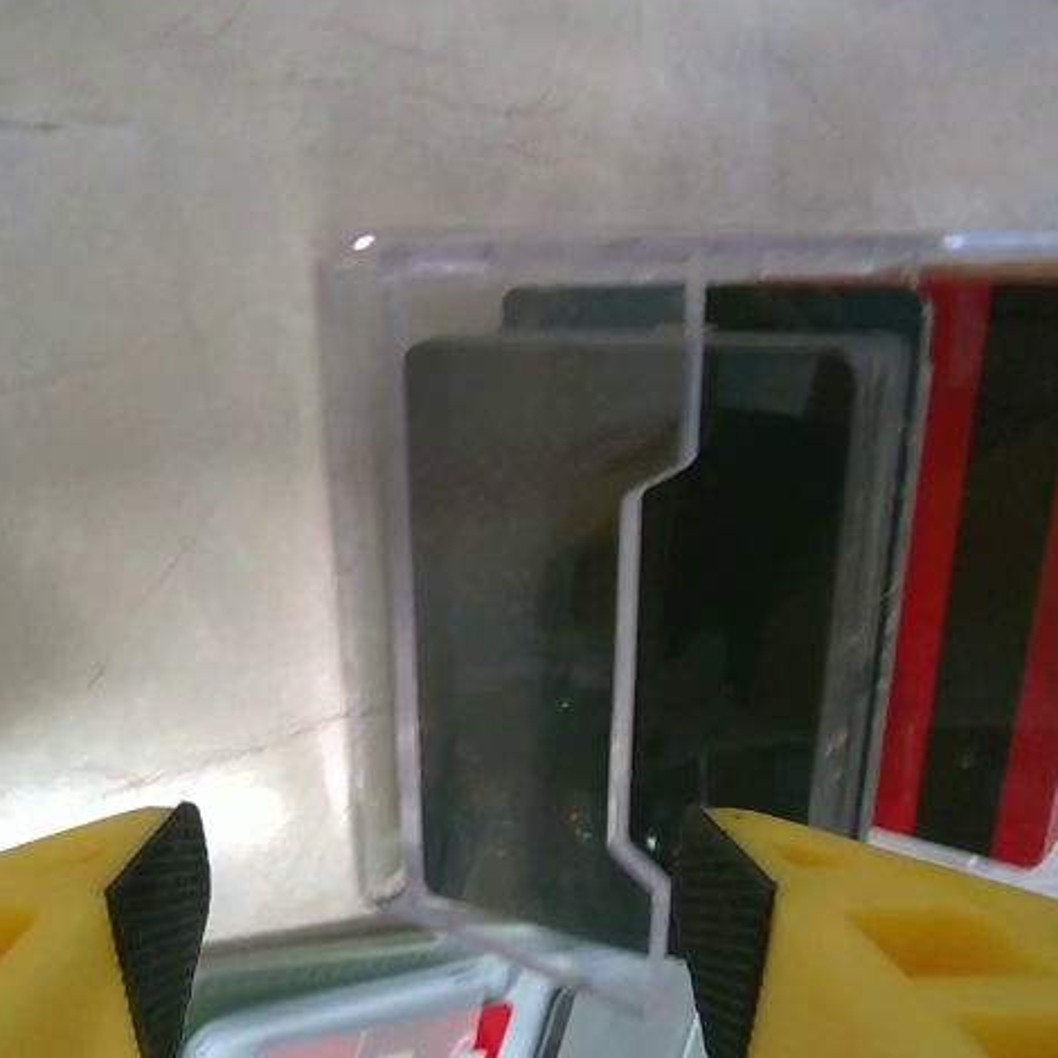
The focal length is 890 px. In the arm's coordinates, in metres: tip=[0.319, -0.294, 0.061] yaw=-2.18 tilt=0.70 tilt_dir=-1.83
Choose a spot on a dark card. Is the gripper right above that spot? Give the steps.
Dark card: pixel (752, 608)
Where the gripper would land: (256, 717)
Offset right in the picture ≈ 0.038 m
Offset up in the picture ≈ 0.022 m
Picture right, in the arm's axes = (cos(yaw), sin(yaw)) = (cos(-2.18), sin(-2.18)) = (-0.572, -0.820)
Picture up, in the arm's axes = (-sin(yaw), cos(yaw)) = (0.820, -0.572)
Move = offset right · picture right + offset up · picture up = 0.038 · (-0.572, -0.820) + 0.022 · (0.820, -0.572) = (-0.004, -0.044) m
Target = tip + move = (0.319, -0.294) + (-0.004, -0.044) = (0.315, -0.338) m
Length of the move = √((-0.004)² + (-0.044)²) = 0.044 m
Lined up (within 0.02 m)? 0.044 ≥ 0.02, so no
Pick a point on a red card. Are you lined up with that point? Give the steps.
Red card: pixel (1011, 563)
Where the gripper would land: (256, 717)
Offset right in the picture ≈ 0.081 m
Offset up in the picture ≈ 0.022 m
Picture right, in the arm's axes = (cos(yaw), sin(yaw)) = (cos(-2.18), sin(-2.18)) = (-0.572, -0.820)
Picture up, in the arm's axes = (-sin(yaw), cos(yaw)) = (0.820, -0.572)
Move = offset right · picture right + offset up · picture up = 0.081 · (-0.572, -0.820) + 0.022 · (0.820, -0.572) = (-0.028, -0.079) m
Target = tip + move = (0.319, -0.294) + (-0.028, -0.079) = (0.291, -0.373) m
Length of the move = √((-0.028)² + (-0.079)²) = 0.084 m
Lined up (within 0.02 m)? 0.084 ≥ 0.02, so no
